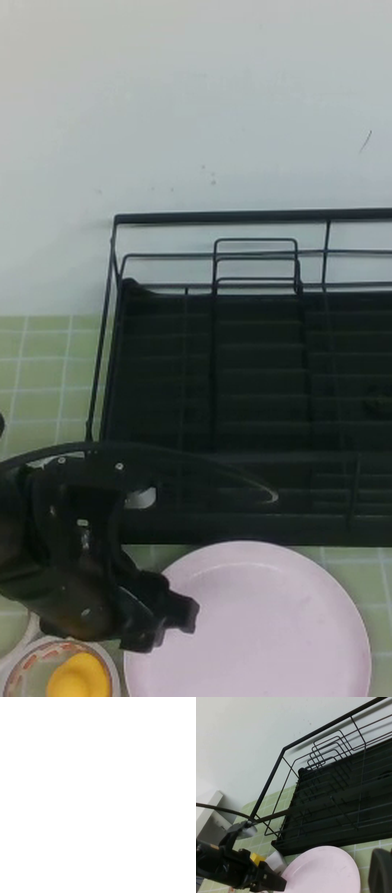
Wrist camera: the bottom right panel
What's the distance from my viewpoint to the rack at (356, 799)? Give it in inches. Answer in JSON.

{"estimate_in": 21}

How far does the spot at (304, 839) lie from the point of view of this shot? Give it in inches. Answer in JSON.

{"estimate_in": 22}

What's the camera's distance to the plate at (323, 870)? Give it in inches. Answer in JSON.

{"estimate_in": 19}

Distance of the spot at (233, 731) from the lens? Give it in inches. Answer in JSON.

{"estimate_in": 30}

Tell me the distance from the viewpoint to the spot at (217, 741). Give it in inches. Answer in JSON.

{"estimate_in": 32}

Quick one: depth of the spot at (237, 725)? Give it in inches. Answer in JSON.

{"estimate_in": 29}

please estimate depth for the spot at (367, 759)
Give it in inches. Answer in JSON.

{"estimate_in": 24}

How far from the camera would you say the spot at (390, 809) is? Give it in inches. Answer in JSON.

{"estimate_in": 18}

